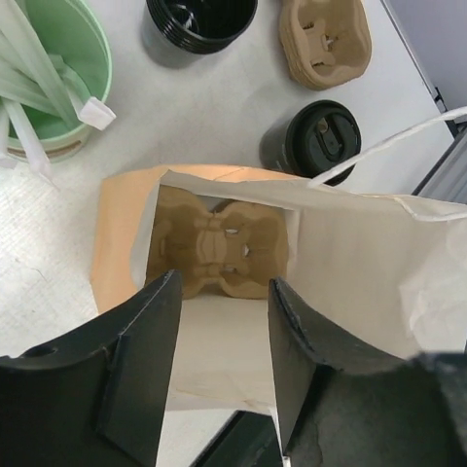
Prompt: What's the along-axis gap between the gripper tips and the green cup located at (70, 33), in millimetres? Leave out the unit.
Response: 219

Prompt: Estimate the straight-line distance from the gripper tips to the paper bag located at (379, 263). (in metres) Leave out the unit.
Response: 0.195

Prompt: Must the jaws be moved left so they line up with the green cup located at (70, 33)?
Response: Yes.

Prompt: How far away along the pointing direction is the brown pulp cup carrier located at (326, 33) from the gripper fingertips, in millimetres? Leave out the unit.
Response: 409

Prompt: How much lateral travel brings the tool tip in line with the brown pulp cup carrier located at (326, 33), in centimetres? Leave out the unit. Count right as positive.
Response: 10.9

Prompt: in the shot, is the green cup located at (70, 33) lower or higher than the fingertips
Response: Higher.

